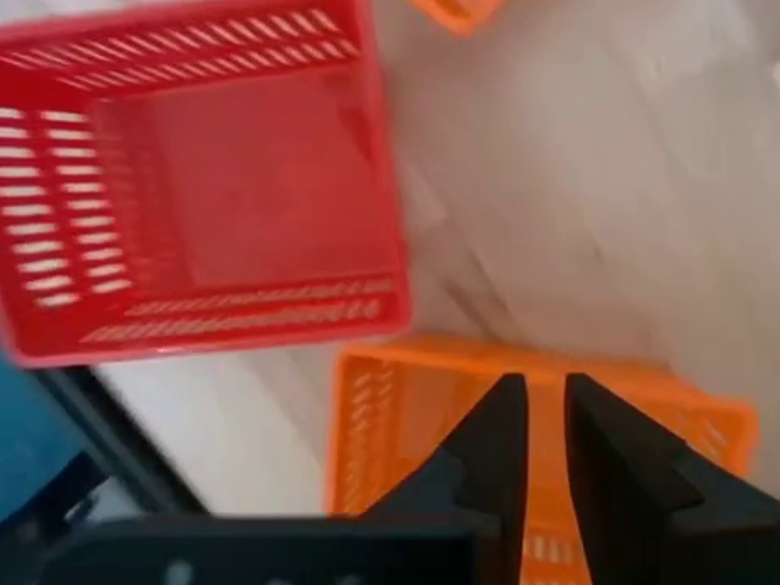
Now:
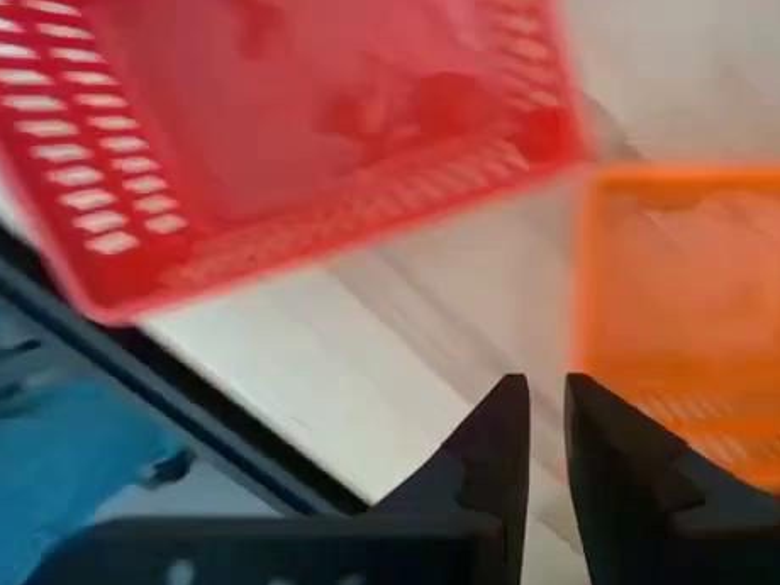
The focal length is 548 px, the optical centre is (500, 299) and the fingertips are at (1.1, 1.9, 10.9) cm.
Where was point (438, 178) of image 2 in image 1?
[315, 307]
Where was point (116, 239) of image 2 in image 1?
[58, 296]
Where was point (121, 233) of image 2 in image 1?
[64, 291]
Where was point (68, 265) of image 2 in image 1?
[9, 312]
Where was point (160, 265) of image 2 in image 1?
[93, 322]
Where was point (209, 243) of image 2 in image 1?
[146, 307]
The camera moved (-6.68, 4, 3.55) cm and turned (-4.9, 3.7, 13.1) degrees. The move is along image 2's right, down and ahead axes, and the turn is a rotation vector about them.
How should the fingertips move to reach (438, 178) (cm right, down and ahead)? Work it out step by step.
Same point in image 1: (315, 307)
Lens distortion: small
Without the rotation = (315, 307) rotated by (4.9, -3.7, -13.1) degrees = (277, 307)
Shift in x = 277 − 438 = -161 px
Pixels from centre = 277 − 500 = -223 px
Depth = (focal length × move right − pixels from centre × move ahead) / shift = (548 × (-6.68) − (-223) × 3.55) / (-161) = (-3660.64 − (-791.65)) / (-161) = -2868.99 / (-161) = 17.8 cm
Right of the camera = (x − centre x) × depth / focal length = (438 − 500) × 17.8 / 548 = -2.0 cm
Down from the camera = (y − centre y) × depth / focal length = (178 − 299) × 17.8 / 548 = -3.9 cm
Offset = (right, down, depth) − fingertips = (-2.0, -3.9, 17.8) − (1.1, 1.9, 10.9) = (-3.1, -5.8, 6.9) cm
Is that point where the fingertips would close? no
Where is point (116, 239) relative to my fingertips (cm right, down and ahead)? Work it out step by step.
Same point in image 1: (58, 296)
Lens distortion: small
Without the rotation = (58, 296) rotated by (4.9, -3.7, -13.1) degrees = (5, 358)
Shift in y = 358 − 239 = 119 px
Pixels from centre = 358 − 299 = 59 px
Depth = (focal length × move down − pixels from centre × move ahead) / shift = (548 × 4 − 59 × 3.55) / 119 = (2192 − 209.45) / 119 = 1982.55 / 119 = 16.7 cm
Right of the camera ≈ -11.9 cm
Down from the camera ≈ -1.8 cm
Offset = (right, down, depth) − fingertips = (-11.9, -1.8, 16.7) − (1.1, 1.9, 10.9) = (-13.0, -3.7, 5.8) cm
Is that point where the fingertips would close? no
